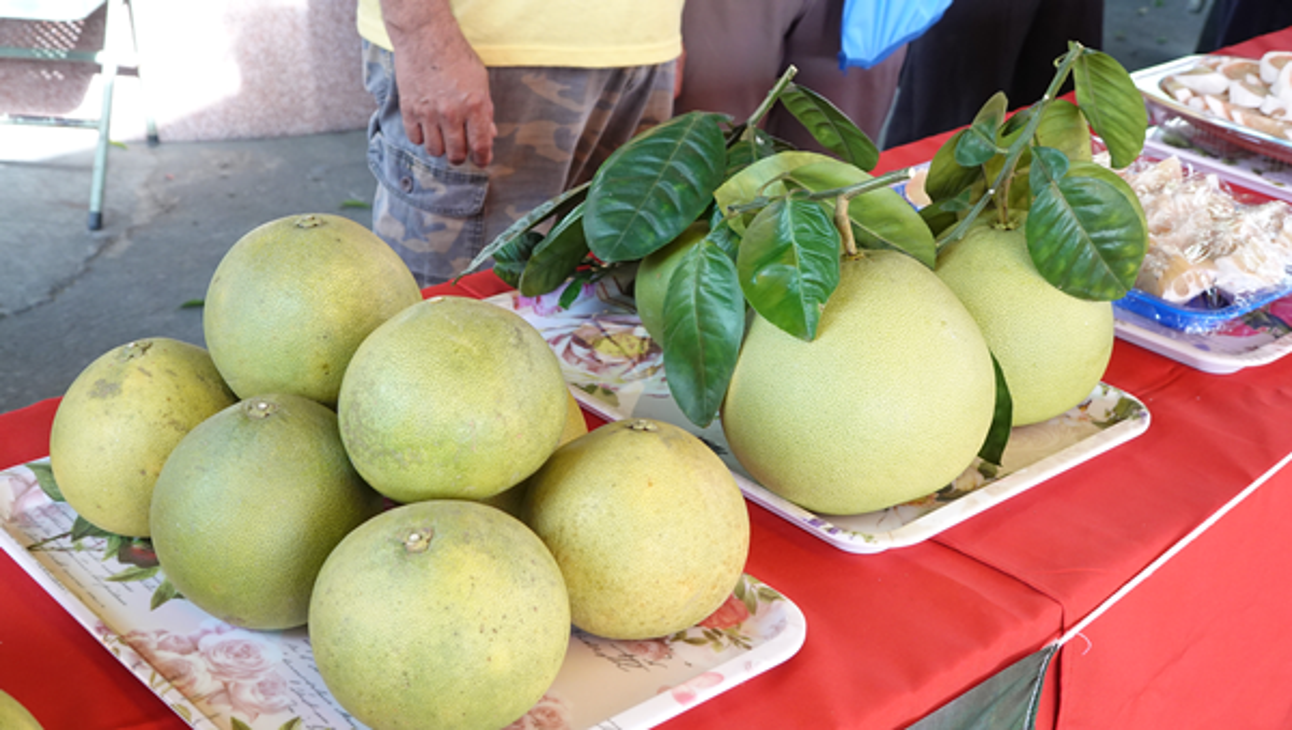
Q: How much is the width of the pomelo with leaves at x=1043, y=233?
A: About 13.9 cm.
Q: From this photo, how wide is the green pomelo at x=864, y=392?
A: About 15.5 cm.
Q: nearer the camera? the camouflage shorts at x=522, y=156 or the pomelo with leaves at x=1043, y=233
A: The pomelo with leaves.
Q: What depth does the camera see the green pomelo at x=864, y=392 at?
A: About 80.6 cm.
